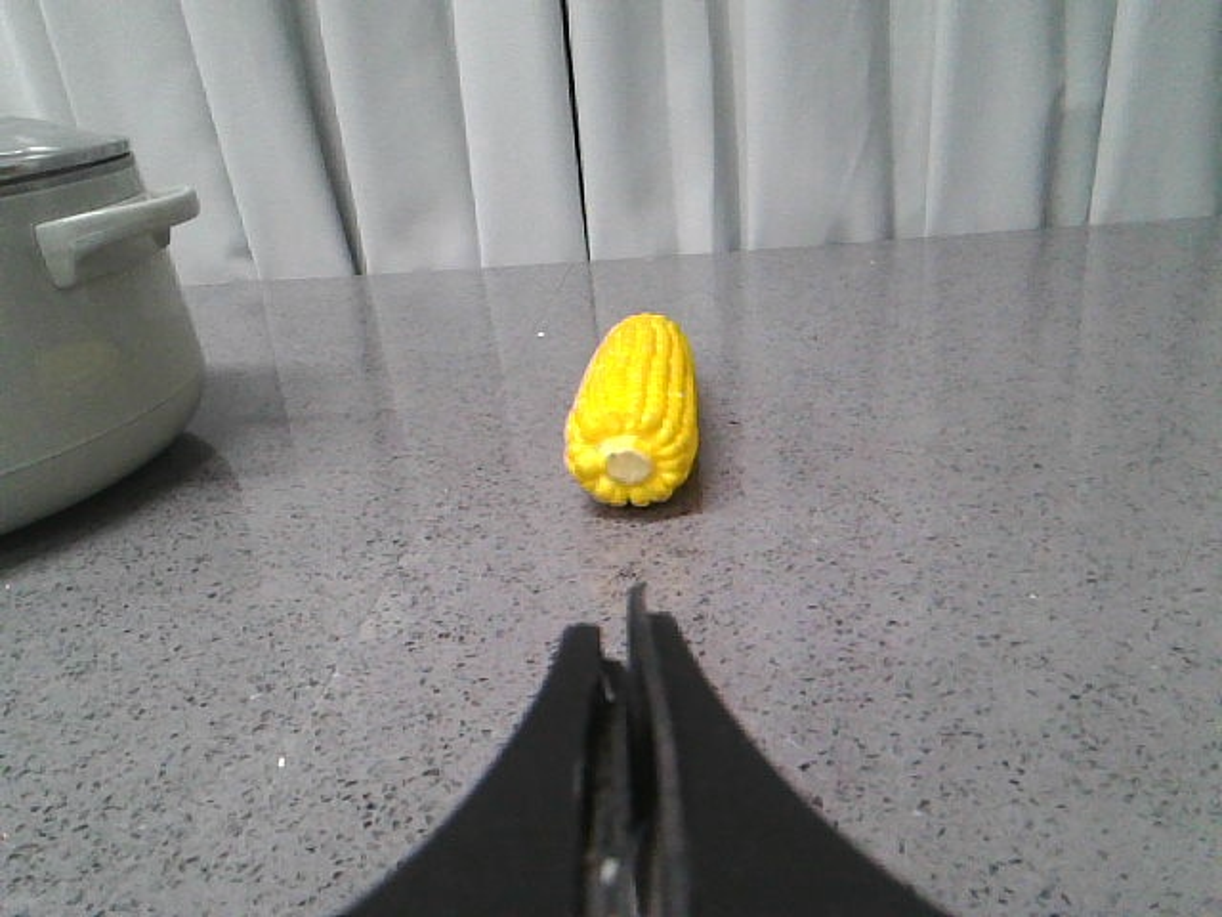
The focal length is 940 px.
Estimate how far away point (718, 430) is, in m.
0.429
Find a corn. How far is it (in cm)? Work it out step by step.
Position in the image: (632, 409)
Edges: (569, 410), (697, 410)
Size in pixels = 697 - 569 = 128 px
Actual size ~ 5.0 cm
Depth = focal length * actual size / size in pixels = 940 * 5.0 / 128 = 36.7 cm
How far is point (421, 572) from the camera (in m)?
0.336
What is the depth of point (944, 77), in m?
0.690
